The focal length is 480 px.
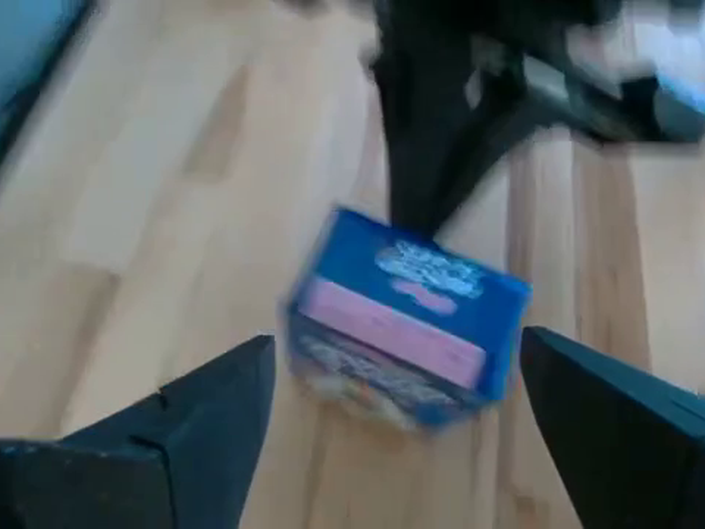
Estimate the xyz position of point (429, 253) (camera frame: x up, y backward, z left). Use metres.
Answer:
(0.004, -0.155, -0.025)

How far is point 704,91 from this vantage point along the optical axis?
1.205 feet

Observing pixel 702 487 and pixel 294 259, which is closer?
pixel 702 487

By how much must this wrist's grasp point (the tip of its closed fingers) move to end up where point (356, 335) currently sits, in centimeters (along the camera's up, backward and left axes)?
(-0.3, -3.5, 0.9)

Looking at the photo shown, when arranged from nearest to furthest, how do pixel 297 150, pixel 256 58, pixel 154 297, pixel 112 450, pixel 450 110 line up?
pixel 112 450
pixel 450 110
pixel 154 297
pixel 297 150
pixel 256 58

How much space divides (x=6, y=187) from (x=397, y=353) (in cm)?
28.0

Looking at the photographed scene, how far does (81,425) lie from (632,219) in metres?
0.349

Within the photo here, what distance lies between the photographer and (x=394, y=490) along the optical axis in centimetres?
23.9

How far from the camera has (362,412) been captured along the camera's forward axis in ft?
0.792

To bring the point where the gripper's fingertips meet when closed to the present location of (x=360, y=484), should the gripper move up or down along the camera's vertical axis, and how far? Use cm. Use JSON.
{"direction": "down", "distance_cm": 9.1}

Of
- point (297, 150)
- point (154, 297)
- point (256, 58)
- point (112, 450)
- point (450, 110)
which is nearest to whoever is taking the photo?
point (112, 450)

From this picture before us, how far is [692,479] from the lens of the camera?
0.058 meters

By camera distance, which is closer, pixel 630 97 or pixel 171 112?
pixel 630 97

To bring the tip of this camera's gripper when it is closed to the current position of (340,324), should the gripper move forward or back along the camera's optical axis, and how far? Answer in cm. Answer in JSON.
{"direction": "forward", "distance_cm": 3.6}

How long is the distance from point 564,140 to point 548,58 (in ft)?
0.640

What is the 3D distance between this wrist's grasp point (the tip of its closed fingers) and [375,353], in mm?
39

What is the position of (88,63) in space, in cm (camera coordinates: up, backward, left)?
(14.2, -33.4, 18.6)

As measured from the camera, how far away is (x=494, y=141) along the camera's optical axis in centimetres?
16.8

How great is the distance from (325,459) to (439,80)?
18.5 centimetres

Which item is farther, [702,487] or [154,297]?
[154,297]

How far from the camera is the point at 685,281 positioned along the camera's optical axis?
0.981 ft

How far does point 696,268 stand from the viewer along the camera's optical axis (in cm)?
30.3

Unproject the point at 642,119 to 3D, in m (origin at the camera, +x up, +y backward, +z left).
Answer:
(0.054, -0.176, -0.108)

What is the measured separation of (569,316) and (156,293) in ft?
0.791

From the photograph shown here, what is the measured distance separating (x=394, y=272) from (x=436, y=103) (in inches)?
2.46

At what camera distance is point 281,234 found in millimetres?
291

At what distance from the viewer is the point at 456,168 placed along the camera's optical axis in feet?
0.581
